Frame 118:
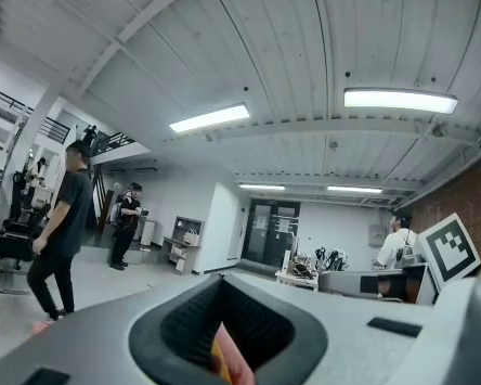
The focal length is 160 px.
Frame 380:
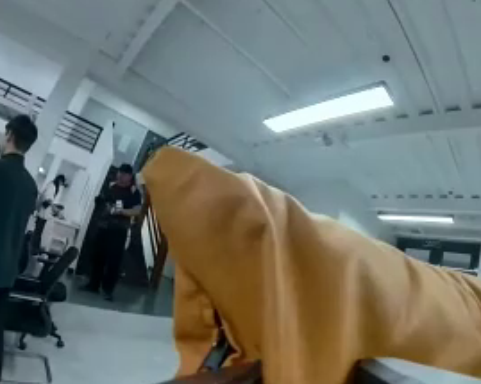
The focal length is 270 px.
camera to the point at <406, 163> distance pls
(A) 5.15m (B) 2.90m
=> B
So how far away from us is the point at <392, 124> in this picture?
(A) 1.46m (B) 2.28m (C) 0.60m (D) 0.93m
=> B
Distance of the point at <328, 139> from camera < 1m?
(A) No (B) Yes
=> A
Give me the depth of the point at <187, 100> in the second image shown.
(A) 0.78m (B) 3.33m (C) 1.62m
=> B
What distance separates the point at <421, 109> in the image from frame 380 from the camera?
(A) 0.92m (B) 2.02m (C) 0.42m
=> B
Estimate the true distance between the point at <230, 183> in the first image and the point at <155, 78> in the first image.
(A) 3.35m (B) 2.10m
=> A
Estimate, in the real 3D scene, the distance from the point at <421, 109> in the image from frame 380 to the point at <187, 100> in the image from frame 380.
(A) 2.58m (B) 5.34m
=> A
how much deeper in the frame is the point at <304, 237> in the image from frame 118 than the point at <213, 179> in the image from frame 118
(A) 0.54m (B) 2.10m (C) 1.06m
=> C
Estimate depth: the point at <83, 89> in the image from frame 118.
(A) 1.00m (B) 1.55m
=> B
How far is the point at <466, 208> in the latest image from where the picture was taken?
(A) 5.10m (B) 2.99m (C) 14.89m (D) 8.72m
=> B
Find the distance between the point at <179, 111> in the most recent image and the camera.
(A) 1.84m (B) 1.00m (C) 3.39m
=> C
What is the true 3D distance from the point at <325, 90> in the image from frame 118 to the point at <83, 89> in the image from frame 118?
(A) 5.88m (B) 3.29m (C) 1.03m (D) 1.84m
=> B
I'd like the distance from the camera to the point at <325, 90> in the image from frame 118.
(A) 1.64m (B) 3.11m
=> A
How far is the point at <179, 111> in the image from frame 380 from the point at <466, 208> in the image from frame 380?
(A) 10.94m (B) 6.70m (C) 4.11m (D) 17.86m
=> C
